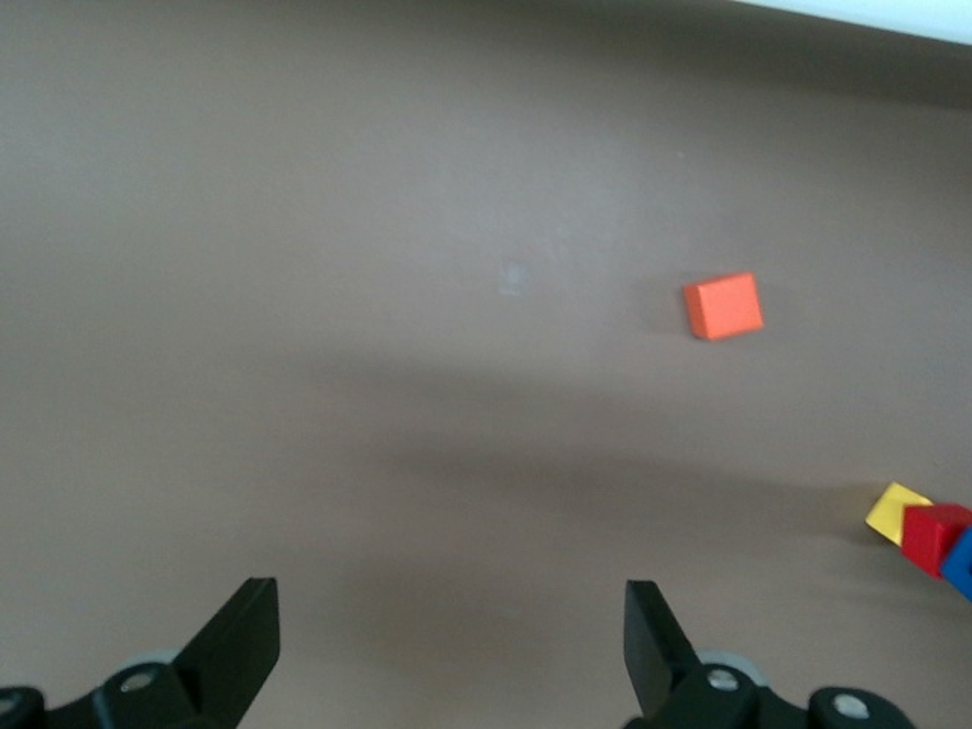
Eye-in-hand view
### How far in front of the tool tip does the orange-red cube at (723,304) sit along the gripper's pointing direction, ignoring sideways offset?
Approx. 36.0cm.

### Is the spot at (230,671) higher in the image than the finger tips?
No.

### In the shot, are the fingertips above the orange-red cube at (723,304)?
No.

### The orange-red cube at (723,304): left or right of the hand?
Right, I think.

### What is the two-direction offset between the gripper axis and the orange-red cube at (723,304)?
It's 21.4cm right and 8.9cm up.

